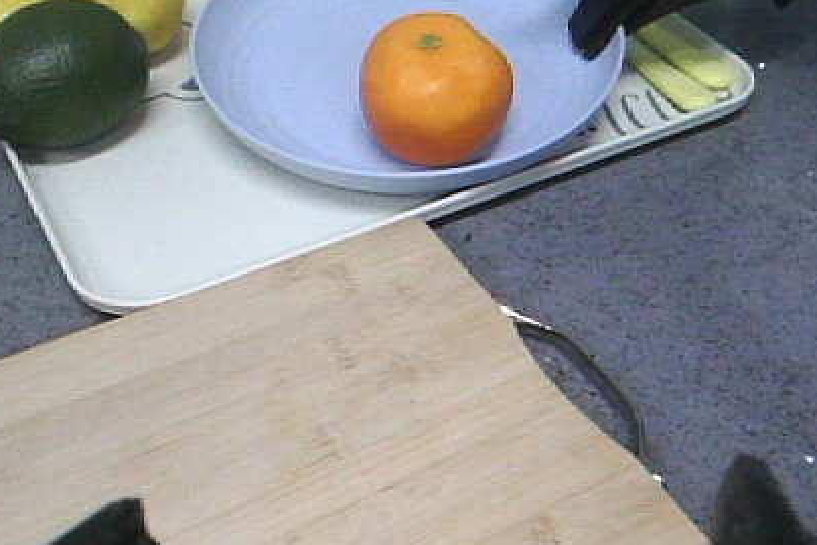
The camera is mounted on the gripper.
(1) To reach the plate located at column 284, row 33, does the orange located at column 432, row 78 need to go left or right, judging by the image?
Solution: left
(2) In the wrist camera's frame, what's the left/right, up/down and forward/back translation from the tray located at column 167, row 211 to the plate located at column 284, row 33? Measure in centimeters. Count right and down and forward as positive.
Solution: (3.7, -12.2, 11.2)
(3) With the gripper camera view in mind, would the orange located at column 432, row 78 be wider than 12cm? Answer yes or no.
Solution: no
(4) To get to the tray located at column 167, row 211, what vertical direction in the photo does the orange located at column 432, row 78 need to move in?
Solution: down
